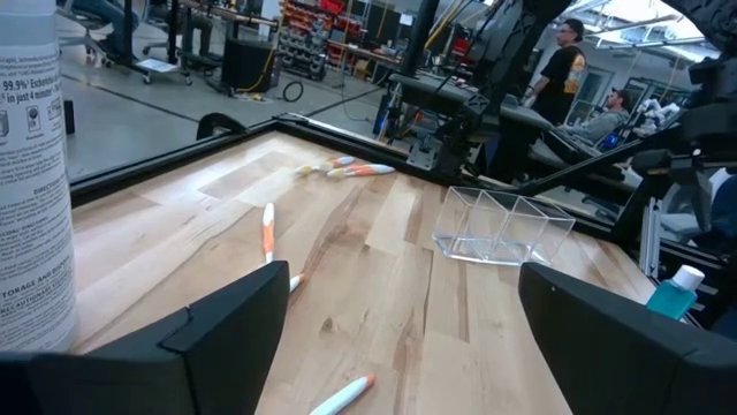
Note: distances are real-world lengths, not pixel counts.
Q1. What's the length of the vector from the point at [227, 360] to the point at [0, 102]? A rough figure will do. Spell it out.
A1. sixteen centimetres

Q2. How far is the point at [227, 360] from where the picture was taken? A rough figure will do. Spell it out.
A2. seven centimetres

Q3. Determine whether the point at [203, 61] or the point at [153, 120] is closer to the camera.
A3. the point at [153, 120]

